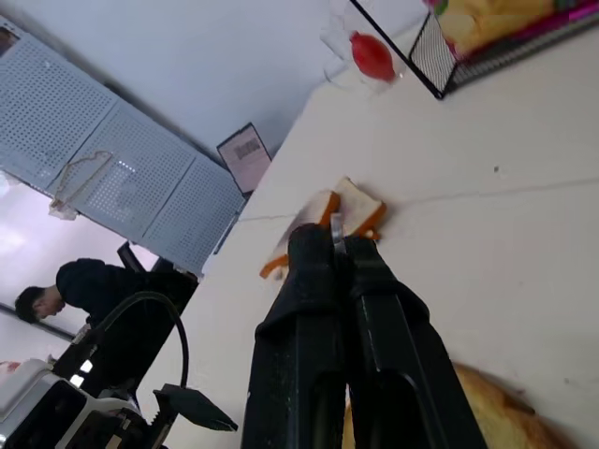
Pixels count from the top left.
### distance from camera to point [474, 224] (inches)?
approximately 11.8 in

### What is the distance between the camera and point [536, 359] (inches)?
approximately 8.2 in

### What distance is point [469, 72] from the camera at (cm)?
approximately 42.3 cm

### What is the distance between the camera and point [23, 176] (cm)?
approximately 142.7 cm

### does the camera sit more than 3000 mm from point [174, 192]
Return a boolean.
false

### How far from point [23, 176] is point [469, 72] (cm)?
approximately 160.9 cm

